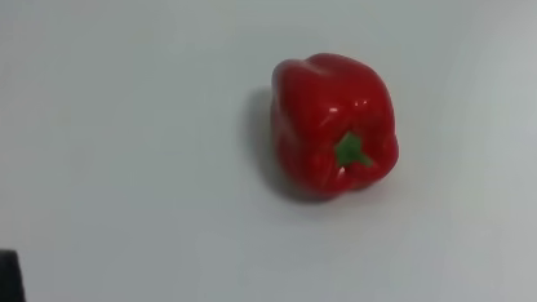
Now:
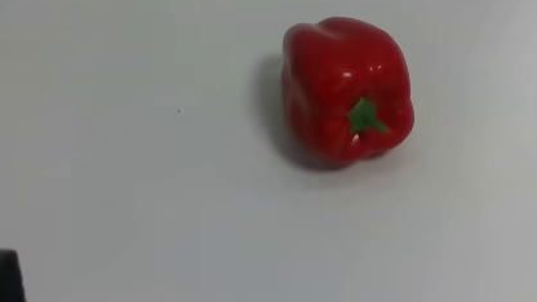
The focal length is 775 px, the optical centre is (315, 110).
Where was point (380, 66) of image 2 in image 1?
[365, 101]
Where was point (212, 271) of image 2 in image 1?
[200, 301]
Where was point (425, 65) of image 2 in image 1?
[410, 99]
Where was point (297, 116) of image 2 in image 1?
[285, 149]
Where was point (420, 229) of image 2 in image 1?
[403, 260]
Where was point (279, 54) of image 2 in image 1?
[268, 89]
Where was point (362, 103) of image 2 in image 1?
[347, 137]
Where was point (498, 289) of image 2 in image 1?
out of view
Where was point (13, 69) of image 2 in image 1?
[9, 101]
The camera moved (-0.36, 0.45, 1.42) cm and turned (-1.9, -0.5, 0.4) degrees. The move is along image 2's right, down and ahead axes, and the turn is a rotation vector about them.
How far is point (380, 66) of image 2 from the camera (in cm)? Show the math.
Match in image 1: (365, 101)
Lens distortion: small
Corrected for the turn = (365, 101) rotated by (1.9, 0.5, -0.4) degrees = (372, 75)
Disparity in y = 75 - 66 = 9 px, too small to triangulate
Estimated depth ≈ 42.1 cm
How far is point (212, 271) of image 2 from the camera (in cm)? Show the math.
Match in image 1: (200, 301)
Lens distortion: small
Corrected for the turn = (200, 301) rotated by (1.9, 0.5, -0.4) degrees = (209, 274)
Disparity in x = 209 - 212 = -3 px, too small to triangulate
Estimated depth ≈ 40.6 cm
